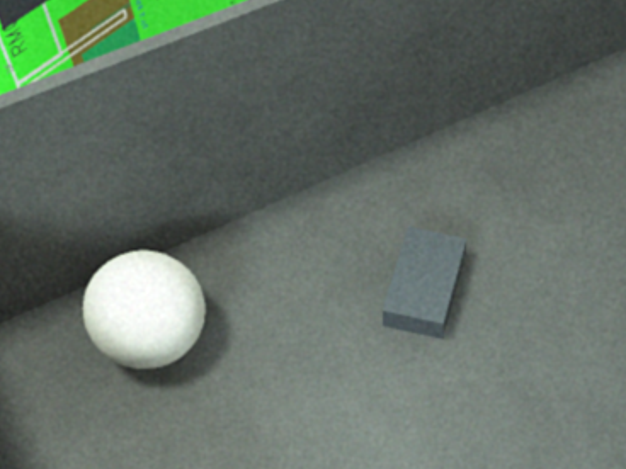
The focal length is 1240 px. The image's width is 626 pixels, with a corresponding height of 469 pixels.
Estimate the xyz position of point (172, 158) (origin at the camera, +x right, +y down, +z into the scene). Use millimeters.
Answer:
(-78, -42, 722)

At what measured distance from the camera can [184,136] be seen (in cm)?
71.2

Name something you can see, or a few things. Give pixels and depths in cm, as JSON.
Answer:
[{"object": "ball", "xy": [143, 310], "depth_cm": 68.9}, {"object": "block", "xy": [424, 282], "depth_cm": 73.7}]

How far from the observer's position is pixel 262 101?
28.35 inches

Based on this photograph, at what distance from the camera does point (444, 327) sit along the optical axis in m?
0.73

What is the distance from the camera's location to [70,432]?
0.72 meters

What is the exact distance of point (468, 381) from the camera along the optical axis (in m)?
0.72

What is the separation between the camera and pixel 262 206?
79.6 centimetres

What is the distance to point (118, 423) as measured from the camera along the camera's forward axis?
0.72 meters

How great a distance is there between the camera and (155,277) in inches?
27.40
